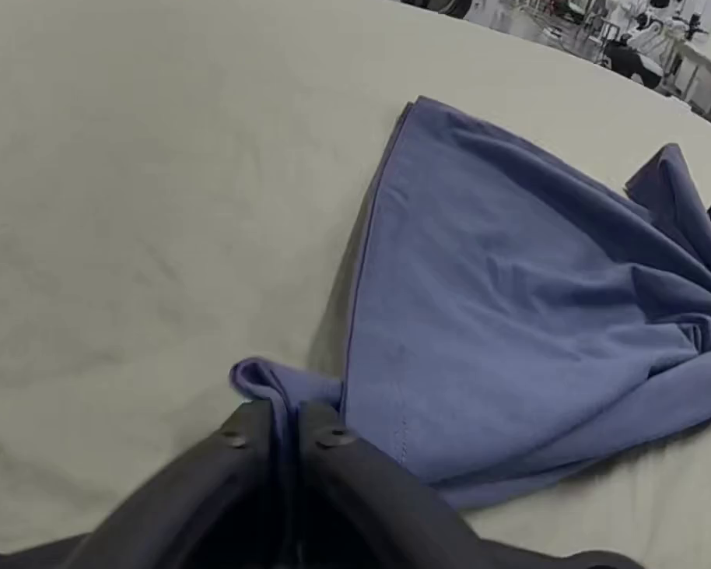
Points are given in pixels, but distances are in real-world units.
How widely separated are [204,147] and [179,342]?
0.149 metres

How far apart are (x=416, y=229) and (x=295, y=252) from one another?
75mm

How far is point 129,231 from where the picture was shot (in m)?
0.202

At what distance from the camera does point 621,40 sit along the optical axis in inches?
157.38

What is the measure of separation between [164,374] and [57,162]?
0.160 m

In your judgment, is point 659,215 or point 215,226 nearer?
point 215,226

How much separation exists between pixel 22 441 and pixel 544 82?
744mm

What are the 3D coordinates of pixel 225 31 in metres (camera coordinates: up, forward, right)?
(0.287, 0.428, -0.142)

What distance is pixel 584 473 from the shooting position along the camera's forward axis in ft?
0.503

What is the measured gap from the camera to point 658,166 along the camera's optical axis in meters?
0.347

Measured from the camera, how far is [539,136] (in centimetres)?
42.9

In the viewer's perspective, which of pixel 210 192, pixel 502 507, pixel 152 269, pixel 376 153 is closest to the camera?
pixel 502 507

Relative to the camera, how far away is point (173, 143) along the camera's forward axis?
0.849 feet

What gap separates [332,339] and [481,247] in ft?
0.380

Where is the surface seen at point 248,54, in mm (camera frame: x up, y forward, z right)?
(232, 392, -104)

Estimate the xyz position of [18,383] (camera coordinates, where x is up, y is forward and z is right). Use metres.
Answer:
(-0.044, 0.135, -0.127)

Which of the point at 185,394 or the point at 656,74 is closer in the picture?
the point at 185,394

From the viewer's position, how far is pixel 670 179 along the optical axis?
0.334 metres

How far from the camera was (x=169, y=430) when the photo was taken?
0.149 metres

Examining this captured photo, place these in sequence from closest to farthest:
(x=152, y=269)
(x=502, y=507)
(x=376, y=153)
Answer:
1. (x=502, y=507)
2. (x=152, y=269)
3. (x=376, y=153)

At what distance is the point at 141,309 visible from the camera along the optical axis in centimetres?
17.7

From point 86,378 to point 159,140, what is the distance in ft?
0.570

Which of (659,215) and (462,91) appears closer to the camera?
(659,215)
